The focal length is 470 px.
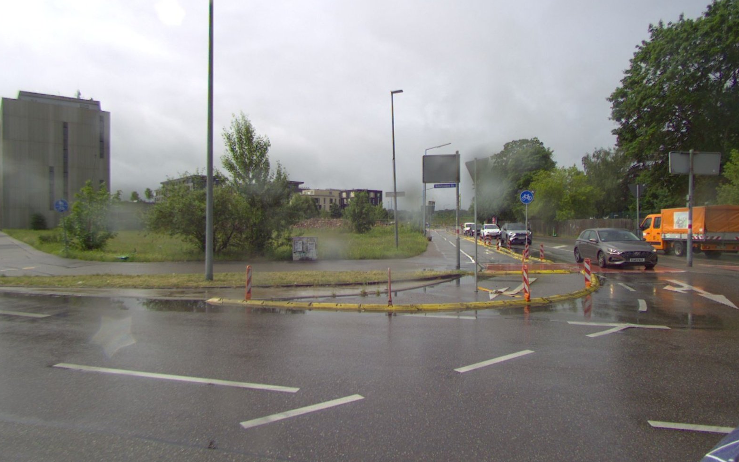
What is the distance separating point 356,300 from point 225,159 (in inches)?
480

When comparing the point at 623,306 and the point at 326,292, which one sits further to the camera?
the point at 326,292

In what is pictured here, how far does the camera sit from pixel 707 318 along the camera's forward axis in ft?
27.6

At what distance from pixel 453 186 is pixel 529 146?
64.6 m

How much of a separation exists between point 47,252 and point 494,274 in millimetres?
23859

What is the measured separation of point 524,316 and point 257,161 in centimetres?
1443

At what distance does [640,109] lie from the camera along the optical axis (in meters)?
44.6

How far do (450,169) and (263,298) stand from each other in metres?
11.0

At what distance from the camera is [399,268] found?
18.0m

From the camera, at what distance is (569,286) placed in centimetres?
1248

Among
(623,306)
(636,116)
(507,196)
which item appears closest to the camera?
(623,306)

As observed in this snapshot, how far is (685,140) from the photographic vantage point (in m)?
47.9

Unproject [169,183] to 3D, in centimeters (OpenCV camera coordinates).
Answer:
(-901, -204, 2067)

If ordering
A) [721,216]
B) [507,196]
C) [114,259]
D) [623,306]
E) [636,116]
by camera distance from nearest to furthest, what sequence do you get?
[623,306] < [114,259] < [721,216] < [636,116] < [507,196]

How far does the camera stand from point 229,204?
2153 centimetres

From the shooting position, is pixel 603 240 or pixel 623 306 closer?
pixel 623 306

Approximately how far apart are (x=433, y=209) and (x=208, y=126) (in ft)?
103

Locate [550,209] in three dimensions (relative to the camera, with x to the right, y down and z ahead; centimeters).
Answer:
(2222, -263, 5914)

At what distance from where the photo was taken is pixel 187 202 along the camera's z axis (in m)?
19.8

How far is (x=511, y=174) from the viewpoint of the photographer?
232 feet

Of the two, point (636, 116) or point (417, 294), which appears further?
point (636, 116)

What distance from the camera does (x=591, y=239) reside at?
62.1ft

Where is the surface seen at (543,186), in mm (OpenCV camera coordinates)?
(21002, -5219, 58149)
